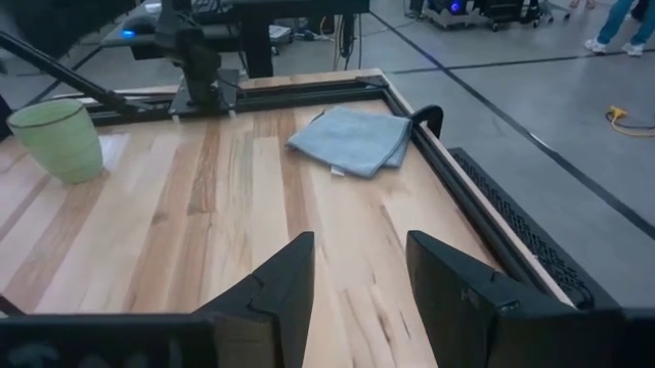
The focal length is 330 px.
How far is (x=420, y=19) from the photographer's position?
4.366 metres

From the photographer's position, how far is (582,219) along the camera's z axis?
1562 mm

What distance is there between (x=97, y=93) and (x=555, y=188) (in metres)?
1.982

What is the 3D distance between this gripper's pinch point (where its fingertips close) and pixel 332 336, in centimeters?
23.4

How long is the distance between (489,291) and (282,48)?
12.614ft

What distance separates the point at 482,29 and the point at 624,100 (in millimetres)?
1960

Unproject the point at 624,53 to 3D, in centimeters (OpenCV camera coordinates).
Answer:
(288.3, -128.2, 321.3)

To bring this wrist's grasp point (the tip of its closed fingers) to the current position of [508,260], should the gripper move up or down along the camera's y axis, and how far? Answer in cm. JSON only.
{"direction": "down", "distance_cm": 6.3}

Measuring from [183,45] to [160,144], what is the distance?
17.6 centimetres

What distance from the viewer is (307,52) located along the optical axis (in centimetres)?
345.3

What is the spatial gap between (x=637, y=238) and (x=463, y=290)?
6.364 ft

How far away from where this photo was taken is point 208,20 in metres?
1.019

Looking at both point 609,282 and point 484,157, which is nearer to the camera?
point 609,282

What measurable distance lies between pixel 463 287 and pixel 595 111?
3.006 meters

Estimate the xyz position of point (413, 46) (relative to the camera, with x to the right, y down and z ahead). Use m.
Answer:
(0.925, -1.499, 3.579)

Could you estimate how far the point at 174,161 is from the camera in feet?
1.773

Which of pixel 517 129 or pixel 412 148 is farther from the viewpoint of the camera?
pixel 517 129

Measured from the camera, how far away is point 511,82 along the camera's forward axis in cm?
278.2

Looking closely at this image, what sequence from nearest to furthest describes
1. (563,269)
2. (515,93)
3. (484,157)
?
(563,269) < (484,157) < (515,93)

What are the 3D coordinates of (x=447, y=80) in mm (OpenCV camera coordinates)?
(1030, -907, 2859)

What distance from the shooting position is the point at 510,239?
1.227 feet

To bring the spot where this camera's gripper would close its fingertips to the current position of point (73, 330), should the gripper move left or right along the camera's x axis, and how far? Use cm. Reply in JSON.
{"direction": "left", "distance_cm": 3.8}

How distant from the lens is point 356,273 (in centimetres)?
36.3

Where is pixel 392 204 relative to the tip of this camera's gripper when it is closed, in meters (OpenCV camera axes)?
(0.076, 0.008, 0.338)

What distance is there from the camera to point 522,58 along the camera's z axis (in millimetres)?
3189

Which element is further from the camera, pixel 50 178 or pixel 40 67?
pixel 40 67

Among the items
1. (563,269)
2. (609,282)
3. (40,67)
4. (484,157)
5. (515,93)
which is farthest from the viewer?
(515,93)
